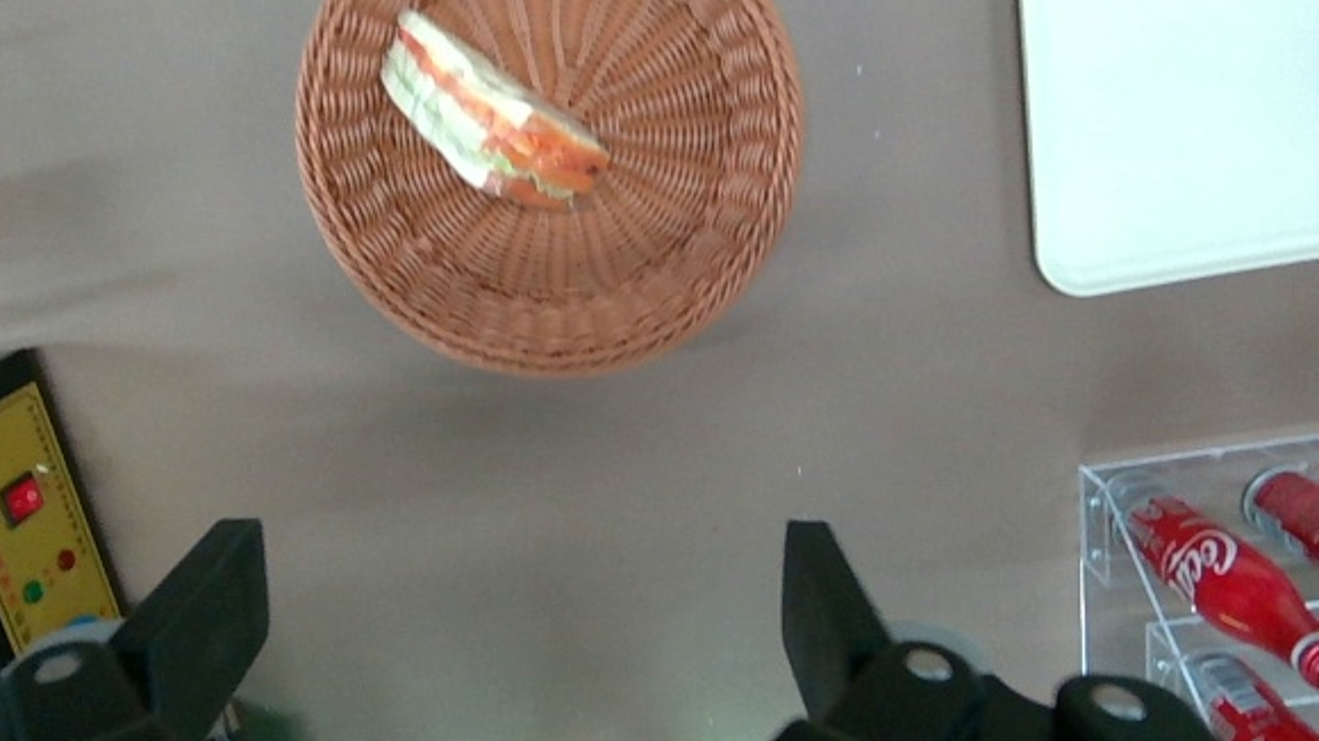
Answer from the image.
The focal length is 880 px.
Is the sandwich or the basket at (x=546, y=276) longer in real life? the basket
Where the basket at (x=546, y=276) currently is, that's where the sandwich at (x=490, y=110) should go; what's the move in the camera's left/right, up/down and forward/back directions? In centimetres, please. right by 2.5 centimetres; down by 9.3 centimetres; forward by 9.5 centimetres
